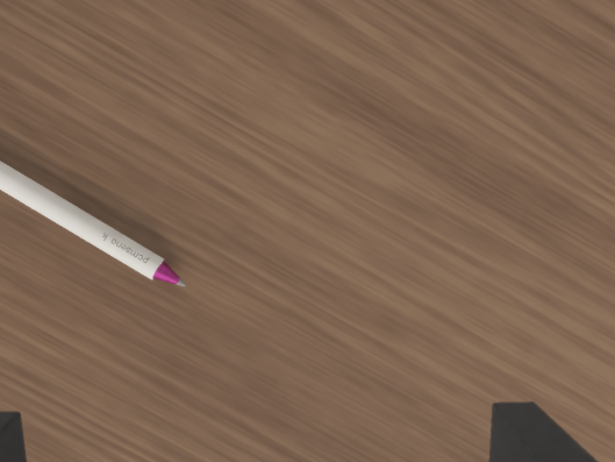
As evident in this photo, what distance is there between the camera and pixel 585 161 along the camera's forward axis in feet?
0.738

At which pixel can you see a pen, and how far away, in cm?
(54, 207), 20.8 cm

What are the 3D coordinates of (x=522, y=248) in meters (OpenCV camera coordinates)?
(0.083, 0.007, 0.224)

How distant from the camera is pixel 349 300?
221 mm

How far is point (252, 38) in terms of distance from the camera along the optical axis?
0.220 m

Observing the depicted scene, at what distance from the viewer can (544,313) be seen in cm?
22.4

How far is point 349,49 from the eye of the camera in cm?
22.2

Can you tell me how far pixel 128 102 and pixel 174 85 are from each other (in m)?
0.019

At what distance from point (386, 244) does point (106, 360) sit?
0.115 m

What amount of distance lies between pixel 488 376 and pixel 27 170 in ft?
0.631

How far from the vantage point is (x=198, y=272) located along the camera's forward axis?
8.62 inches

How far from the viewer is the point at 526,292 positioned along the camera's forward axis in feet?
0.734

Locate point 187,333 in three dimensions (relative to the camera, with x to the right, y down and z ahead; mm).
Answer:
(-46, 39, 219)

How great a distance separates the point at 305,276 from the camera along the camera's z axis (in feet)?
0.723

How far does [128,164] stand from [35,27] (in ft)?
0.198
